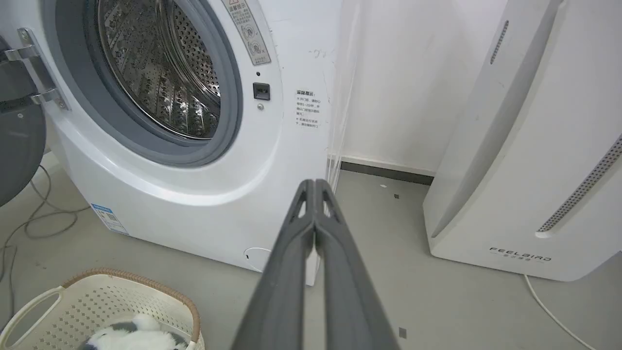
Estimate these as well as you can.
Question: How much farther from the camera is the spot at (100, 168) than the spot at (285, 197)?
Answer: about 8.6 cm

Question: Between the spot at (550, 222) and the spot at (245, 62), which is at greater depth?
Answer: the spot at (550, 222)

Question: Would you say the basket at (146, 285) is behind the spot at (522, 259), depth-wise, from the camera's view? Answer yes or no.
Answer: no

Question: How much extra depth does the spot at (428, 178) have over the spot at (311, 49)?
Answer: about 64.0 cm

